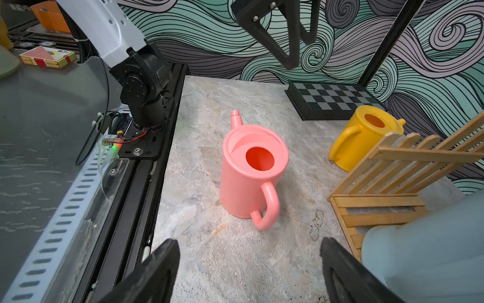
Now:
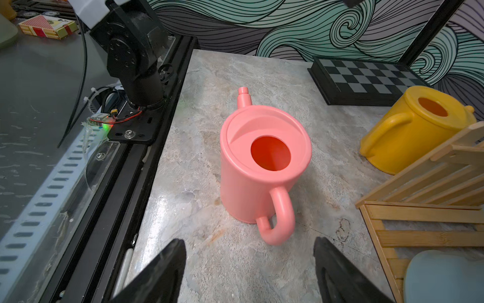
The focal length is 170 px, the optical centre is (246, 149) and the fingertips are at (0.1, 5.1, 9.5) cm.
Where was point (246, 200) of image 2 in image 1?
[243, 195]
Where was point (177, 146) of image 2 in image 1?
[179, 159]
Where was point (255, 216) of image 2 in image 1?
[250, 211]
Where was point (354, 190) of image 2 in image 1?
[326, 187]
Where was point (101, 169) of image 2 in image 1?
[116, 182]
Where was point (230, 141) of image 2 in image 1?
[231, 151]
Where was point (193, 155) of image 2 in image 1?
[194, 167]
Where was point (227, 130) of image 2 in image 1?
[227, 143]
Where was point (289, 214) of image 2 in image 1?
[275, 202]
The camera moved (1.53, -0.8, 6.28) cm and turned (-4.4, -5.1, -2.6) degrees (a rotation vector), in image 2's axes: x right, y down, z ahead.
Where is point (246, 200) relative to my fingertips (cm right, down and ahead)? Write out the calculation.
Same point in image 1: (243, 195)
Lens distortion: small
Without the rotation = (243, 195) rotated by (4.4, 5.1, 2.6) degrees = (256, 181)
Shift in y = 181 - 200 = -19 px
Pixels from centre = 181 - 149 = 32 px
Depth = (focal length × move down - pixels from centre × move ahead) / shift = (170 × (-0.8) - 32 × 6.28) / (-19) = (-136 - 200.96) / (-19) = -336.96 / (-19) = 17.7 cm
Right of the camera ≈ 0.1 cm
Down from the camera ≈ 4.9 cm
Offset = (right, down, depth) - fingertips = (0.1, 4.9, 17.7) - (0.1, 5.1, 9.5) = (0.0, -0.2, 8.2) cm
If I closed now, would that point be between the fingertips? no
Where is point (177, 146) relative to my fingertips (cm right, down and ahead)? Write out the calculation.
Same point in image 1: (179, 159)
Lens distortion: small
Without the rotation = (179, 159) rotated by (4.4, 5.1, 2.6) degrees = (196, 143)
Shift in x = 196 - 177 = 19 px
Pixels from centre = 196 - 246 = -50 px
Depth = (focal length × move right - pixels from centre × move ahead) / shift = (170 × 1.53 - (-50) × 6.28) / 19 = (260.1 - (-314)) / 19 = 574.1 / 19 = 30.2 cm
Right of the camera = (x - centre x) × depth / focal length = (177 - 246) × 30.2 / 170 = -12.3 cm
Down from the camera = (y - centre y) × depth / focal length = (146 - 149) × 30.2 / 170 = -0.5 cm
Offset = (right, down, depth) - fingertips = (-12.3, -0.5, 30.2) - (0.1, 5.1, 9.5) = (-12.4, -5.6, 20.7) cm
If I closed now, would that point be between the fingertips? no
